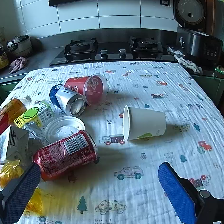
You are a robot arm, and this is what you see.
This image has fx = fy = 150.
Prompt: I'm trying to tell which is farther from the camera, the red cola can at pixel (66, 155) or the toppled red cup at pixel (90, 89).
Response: The toppled red cup, I'd say.

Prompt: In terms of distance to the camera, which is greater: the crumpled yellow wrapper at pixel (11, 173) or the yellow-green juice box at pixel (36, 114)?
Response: the yellow-green juice box

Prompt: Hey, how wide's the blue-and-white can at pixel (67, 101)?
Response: Around 5.3 centimeters, I'd say.

